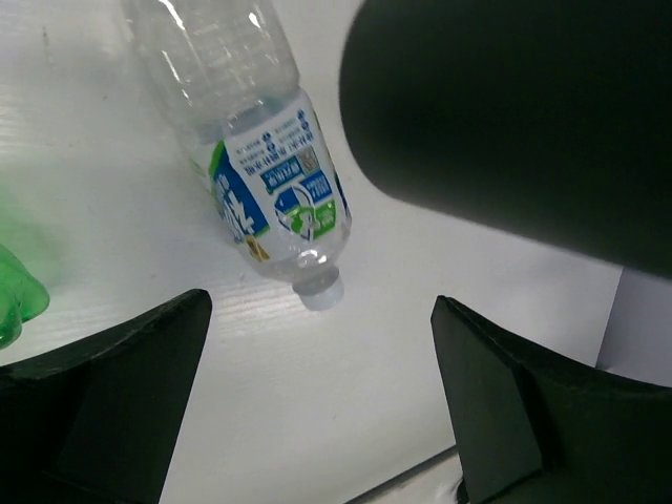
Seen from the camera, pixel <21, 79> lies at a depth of 7 in.
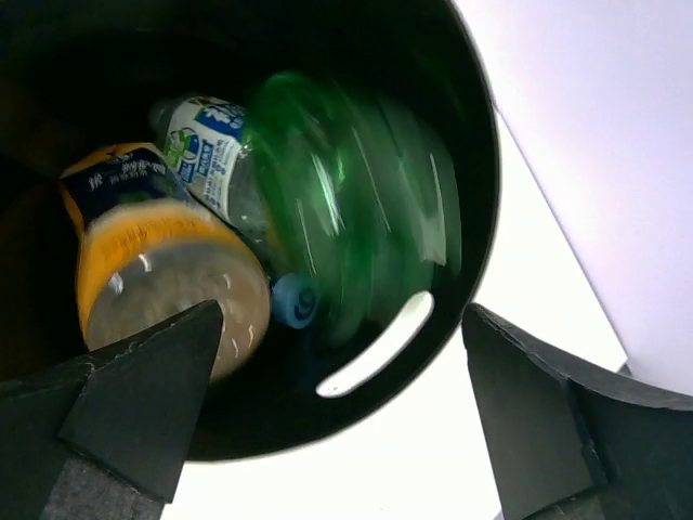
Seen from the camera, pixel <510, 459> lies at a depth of 4 in.
